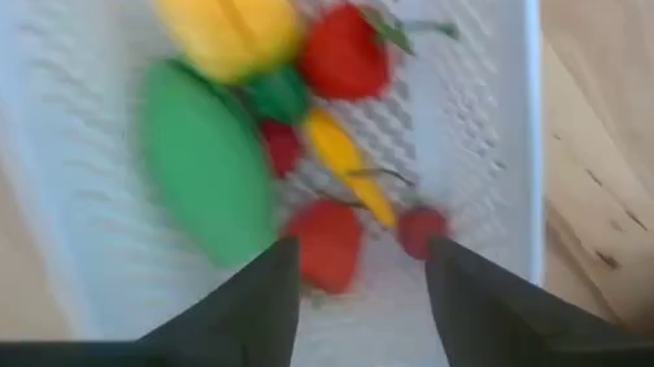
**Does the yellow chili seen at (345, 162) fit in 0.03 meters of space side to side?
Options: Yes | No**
Yes

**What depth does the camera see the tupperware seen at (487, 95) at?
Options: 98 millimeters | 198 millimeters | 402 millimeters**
198 millimeters

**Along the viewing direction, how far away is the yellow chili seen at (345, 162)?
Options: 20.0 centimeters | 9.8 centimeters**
20.0 centimeters

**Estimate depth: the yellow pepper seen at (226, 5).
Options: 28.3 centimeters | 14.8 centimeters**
14.8 centimeters

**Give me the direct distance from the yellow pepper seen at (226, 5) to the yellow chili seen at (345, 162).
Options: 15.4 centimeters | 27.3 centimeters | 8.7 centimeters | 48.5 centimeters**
8.7 centimeters

